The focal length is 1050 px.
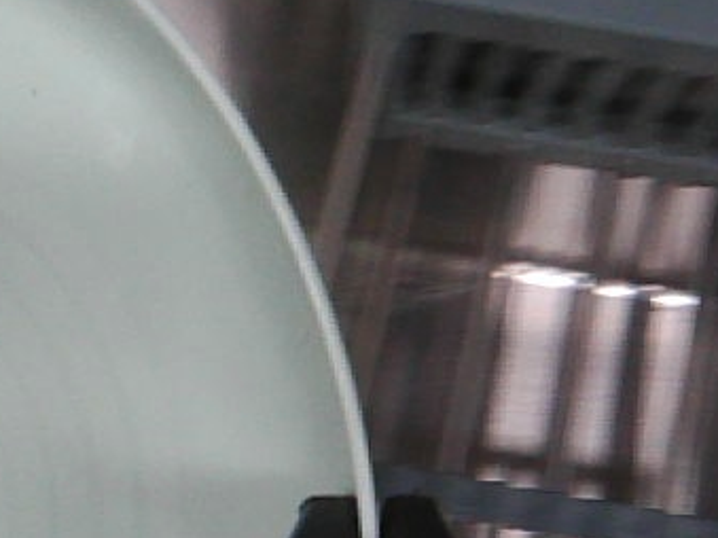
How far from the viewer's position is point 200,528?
5.89 inches

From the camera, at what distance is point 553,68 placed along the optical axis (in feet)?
1.096

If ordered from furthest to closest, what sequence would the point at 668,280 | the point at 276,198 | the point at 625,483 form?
the point at 668,280 > the point at 625,483 > the point at 276,198

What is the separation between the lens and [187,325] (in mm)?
150

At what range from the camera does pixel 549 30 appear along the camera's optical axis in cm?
31.6

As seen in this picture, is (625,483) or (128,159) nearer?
(128,159)

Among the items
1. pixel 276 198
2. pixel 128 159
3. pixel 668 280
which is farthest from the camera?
pixel 668 280

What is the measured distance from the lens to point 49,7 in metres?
0.151

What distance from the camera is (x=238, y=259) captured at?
0.482 feet

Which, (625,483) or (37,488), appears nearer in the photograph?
(37,488)

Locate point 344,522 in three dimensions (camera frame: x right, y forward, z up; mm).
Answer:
(-2, 107, -26)

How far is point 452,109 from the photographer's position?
36.8 centimetres

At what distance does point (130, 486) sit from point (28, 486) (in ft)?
0.054

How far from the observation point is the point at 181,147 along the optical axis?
0.488 ft

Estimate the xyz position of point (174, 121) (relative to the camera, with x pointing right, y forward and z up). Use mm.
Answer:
(-26, 148, 20)

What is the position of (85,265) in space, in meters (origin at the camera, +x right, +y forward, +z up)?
(-0.040, 0.155, 0.000)

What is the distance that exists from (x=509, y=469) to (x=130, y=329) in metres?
0.219

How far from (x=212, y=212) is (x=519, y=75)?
0.700 feet

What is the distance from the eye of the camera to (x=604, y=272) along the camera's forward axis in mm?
373

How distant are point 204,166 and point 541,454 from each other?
0.227 meters

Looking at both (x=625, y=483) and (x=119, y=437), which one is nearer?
(x=119, y=437)

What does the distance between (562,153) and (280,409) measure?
0.828ft

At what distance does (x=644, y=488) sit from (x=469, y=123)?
5.40 inches
